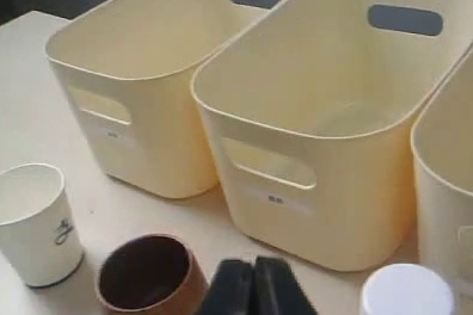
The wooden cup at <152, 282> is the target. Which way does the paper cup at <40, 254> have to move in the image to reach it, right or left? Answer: Right
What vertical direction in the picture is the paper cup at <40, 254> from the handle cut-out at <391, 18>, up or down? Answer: Down
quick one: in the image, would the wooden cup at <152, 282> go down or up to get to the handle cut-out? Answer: Up
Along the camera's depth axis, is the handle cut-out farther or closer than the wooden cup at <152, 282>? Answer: Farther
